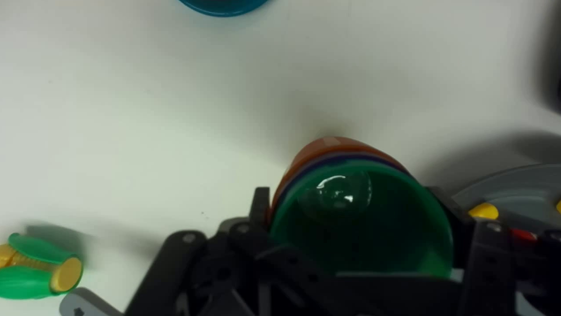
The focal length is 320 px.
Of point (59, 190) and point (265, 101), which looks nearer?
point (265, 101)

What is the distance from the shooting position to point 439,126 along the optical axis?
25.6 cm

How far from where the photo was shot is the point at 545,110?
0.250m

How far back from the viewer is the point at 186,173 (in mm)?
273

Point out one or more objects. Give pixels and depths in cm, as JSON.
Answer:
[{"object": "toy corn cob", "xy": [35, 264], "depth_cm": 26.1}]

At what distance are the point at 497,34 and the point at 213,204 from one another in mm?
258

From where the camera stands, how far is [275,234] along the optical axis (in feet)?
0.444

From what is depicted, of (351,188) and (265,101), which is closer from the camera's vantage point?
(351,188)

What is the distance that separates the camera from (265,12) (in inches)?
9.53

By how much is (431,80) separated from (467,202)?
0.322ft

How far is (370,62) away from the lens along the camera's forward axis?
0.248 m

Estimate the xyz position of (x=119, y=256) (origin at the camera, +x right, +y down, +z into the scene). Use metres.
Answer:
(-0.145, 0.089, 0.293)

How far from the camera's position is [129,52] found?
9.92 inches

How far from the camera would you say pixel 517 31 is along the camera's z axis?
0.239 meters

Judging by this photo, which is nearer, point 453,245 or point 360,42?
point 453,245

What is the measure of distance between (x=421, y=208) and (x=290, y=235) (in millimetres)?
73

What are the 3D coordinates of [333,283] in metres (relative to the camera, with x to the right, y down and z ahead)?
(0.014, 0.033, 0.085)

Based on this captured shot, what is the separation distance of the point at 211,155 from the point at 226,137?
0.020 m
